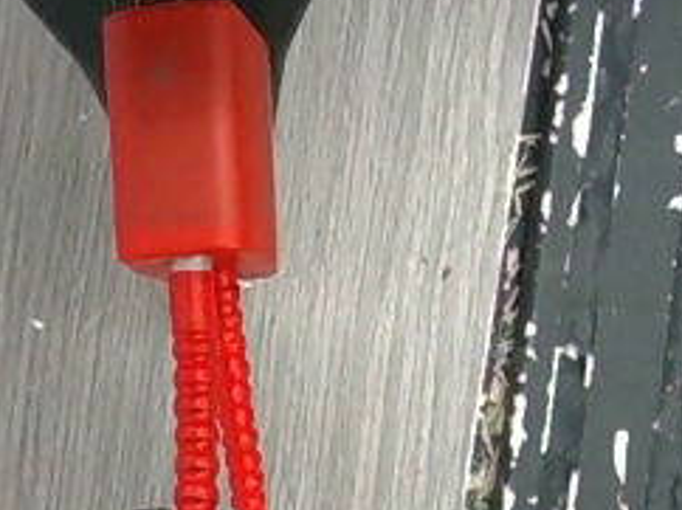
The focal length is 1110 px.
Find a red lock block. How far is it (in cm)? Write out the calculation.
Pixel: (190, 94)
Endpoints: (186, 4), (194, 257)
Apparent size = √((194 − 186)² + (257 − 4)²) = 253 px
Actual size ≈ 3.0 cm
Depth = focal length × actual size ÷ apparent size = 1110 × 3.0 ÷ 253 = 13.2 cm
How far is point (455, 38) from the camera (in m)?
0.31
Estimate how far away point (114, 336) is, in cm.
31.7
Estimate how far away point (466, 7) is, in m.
0.31
